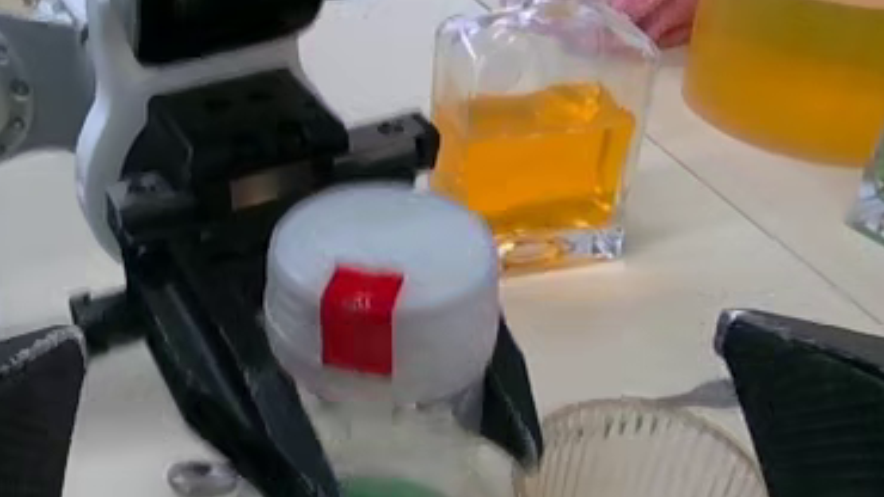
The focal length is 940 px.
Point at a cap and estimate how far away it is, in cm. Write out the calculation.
Pixel: (381, 304)
Edge pixels: (268, 283), (496, 304)
Apparent size = √((496 - 268)² + (304 - 283)²) = 229 px
True size ≈ 3.5 cm
Distance = focal length × true size / apparent size = 940 × 3.5 / 229 = 14.4 cm
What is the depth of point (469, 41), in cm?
43.1
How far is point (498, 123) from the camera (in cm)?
42.7
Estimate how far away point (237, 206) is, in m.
0.20
